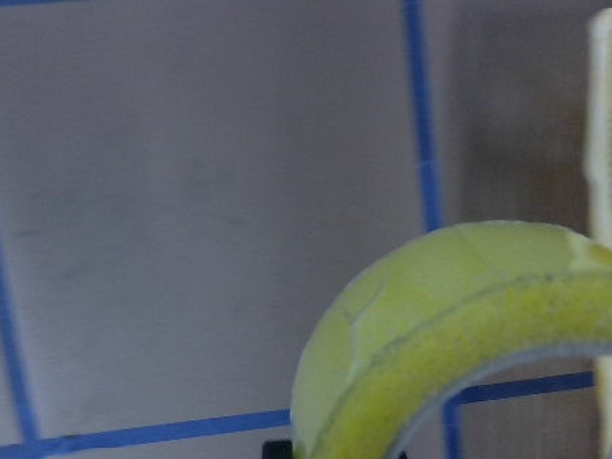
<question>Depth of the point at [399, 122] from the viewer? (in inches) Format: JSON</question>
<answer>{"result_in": 13.8}</answer>
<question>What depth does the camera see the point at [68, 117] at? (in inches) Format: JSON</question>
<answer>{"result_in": 13.0}</answer>
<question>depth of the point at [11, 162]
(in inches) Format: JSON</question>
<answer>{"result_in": 12.9}</answer>
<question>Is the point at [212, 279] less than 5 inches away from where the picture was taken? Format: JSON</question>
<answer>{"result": false}</answer>
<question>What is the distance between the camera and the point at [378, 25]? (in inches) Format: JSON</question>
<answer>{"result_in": 13.5}</answer>
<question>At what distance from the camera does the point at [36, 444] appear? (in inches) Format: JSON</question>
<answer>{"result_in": 13.7}</answer>
